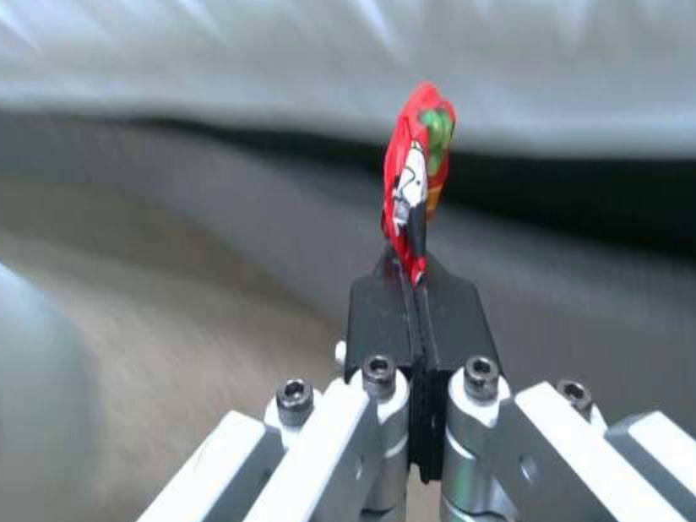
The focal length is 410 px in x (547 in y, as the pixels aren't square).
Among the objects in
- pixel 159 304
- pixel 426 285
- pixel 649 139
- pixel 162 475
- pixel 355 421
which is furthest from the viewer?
pixel 159 304

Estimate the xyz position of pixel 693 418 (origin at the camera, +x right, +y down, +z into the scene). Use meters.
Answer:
(0.342, 0.117, 0.386)

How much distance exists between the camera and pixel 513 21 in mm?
228

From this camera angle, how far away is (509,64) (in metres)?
0.24

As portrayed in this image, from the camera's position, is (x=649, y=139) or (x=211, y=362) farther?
(x=211, y=362)

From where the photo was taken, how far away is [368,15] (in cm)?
26.7

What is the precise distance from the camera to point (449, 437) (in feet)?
0.32

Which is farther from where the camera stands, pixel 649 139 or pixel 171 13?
pixel 171 13

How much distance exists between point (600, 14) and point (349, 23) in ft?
0.49

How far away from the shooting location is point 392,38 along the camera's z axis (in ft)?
0.88

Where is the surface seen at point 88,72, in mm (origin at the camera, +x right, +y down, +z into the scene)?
(-247, -135, 407)

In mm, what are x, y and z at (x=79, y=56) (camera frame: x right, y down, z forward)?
(-250, -144, 399)

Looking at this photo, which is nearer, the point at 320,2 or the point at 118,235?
the point at 320,2

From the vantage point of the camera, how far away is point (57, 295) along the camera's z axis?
68.9cm

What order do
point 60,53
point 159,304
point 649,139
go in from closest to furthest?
point 649,139 < point 60,53 < point 159,304

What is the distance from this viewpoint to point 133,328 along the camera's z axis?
63.6 centimetres

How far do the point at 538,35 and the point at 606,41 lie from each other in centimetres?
3.4

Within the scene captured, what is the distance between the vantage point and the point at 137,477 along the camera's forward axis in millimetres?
508

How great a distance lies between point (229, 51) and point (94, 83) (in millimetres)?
172

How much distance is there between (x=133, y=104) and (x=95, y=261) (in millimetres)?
396

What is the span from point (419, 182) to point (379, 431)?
61 millimetres

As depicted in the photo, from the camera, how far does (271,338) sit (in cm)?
59.9

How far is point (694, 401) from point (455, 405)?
0.43 meters
